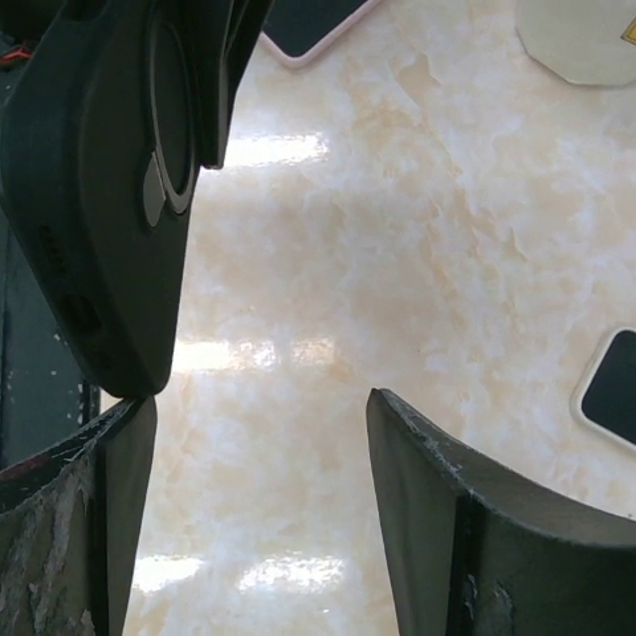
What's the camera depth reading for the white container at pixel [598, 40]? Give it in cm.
Roughly 37.4 cm.
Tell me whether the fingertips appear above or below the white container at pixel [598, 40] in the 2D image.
The fingertips appear below the white container at pixel [598, 40] in the 2D image.
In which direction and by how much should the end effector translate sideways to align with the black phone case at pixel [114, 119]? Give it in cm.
Roughly 2.8 cm to the left.
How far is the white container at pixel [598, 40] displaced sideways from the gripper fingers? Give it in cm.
Roughly 21.7 cm to the right for the white container at pixel [598, 40].
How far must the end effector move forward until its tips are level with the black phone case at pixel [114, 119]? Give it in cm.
2.3 cm ahead.
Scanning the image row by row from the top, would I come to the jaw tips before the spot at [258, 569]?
Yes.
